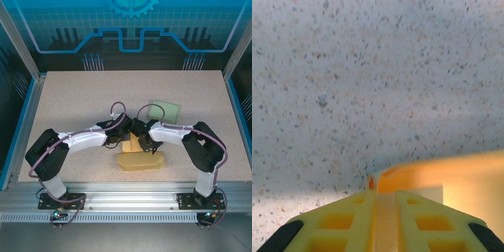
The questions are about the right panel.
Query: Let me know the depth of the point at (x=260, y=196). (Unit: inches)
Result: 5 inches
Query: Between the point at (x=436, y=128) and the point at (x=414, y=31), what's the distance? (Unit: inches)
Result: 3 inches
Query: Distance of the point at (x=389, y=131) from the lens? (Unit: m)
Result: 0.15 metres
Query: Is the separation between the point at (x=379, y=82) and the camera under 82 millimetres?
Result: no
